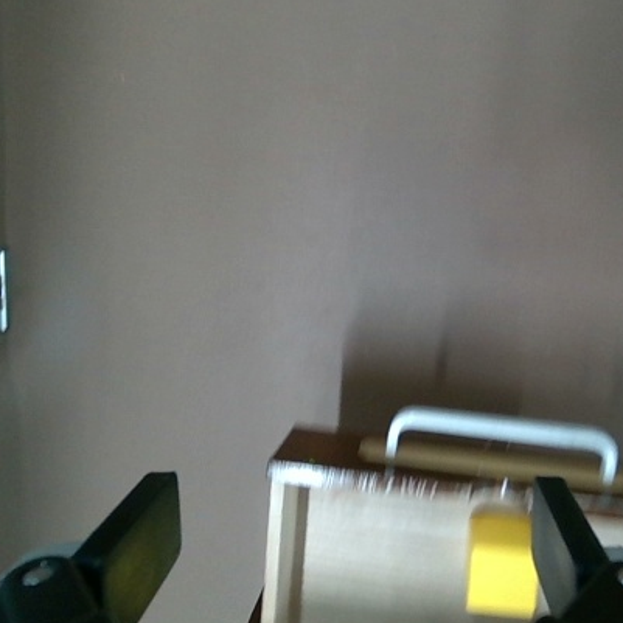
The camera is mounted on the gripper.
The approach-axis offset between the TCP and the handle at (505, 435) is 30.7 cm.
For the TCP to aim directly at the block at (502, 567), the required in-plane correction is 8.7 cm right and 18.8 cm down.
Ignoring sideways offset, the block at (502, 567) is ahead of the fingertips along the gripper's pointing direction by 25.4 cm.
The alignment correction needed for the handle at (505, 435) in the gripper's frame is 9.7 cm right and 10.7 cm down.
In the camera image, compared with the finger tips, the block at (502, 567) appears lower.
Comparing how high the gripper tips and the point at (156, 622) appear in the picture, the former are higher.
